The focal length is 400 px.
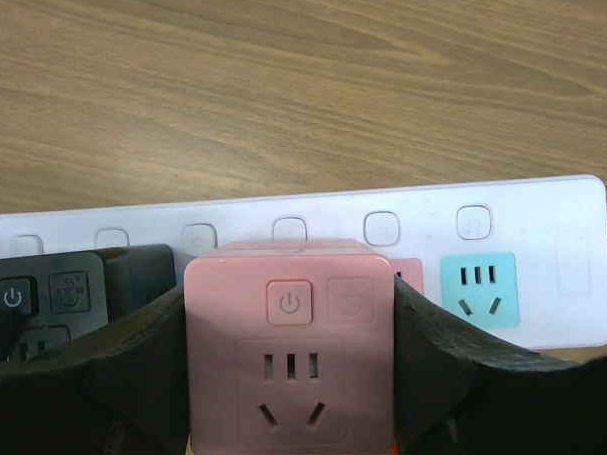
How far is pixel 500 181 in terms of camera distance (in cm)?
19.3

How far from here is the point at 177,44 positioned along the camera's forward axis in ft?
0.704

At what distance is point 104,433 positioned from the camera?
74mm

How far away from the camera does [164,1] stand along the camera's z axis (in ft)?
0.704

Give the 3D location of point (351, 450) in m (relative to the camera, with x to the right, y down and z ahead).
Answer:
(0.014, 0.063, 0.110)

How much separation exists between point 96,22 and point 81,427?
0.222 meters

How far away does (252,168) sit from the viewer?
213 millimetres

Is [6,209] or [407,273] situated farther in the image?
[6,209]

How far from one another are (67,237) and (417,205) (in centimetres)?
16.9

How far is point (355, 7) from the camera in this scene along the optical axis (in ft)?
0.691

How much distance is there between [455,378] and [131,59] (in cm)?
22.5

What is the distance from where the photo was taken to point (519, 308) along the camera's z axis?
176mm

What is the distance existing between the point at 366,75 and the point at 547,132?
0.101 meters

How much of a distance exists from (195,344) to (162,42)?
6.91 inches

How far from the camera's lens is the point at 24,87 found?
21.8 centimetres

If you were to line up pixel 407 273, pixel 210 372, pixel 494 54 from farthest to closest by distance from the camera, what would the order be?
1. pixel 494 54
2. pixel 407 273
3. pixel 210 372

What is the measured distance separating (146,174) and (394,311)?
0.160 m

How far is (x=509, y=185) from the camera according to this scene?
0.622 ft

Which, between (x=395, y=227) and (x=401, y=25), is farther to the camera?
(x=401, y=25)

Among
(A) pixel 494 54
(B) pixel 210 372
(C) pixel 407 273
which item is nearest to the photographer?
(B) pixel 210 372

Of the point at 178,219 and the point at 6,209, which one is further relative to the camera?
the point at 6,209

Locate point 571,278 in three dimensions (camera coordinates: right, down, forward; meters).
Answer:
(0.125, 0.024, 0.180)

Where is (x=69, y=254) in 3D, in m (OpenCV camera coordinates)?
(-0.073, 0.008, 0.124)
